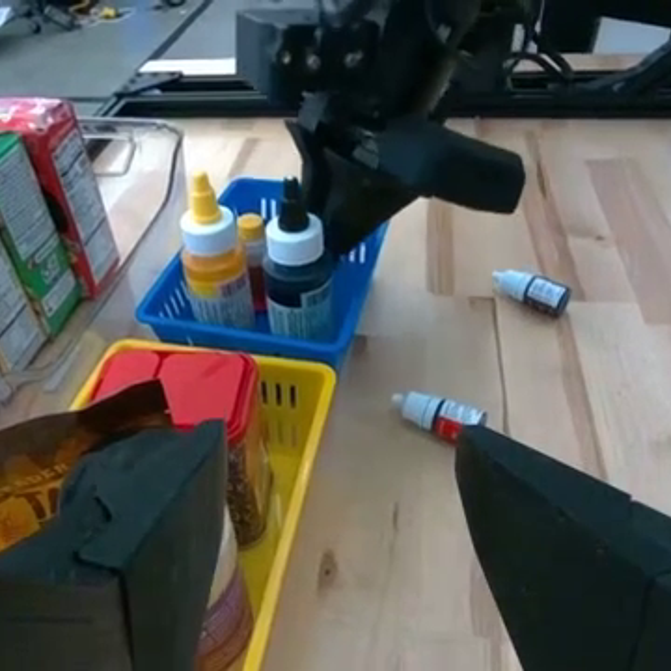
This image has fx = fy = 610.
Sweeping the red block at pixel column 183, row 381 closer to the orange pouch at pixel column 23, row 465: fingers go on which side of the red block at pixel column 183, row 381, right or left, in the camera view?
right
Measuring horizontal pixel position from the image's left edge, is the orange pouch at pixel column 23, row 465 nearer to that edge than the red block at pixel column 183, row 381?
yes
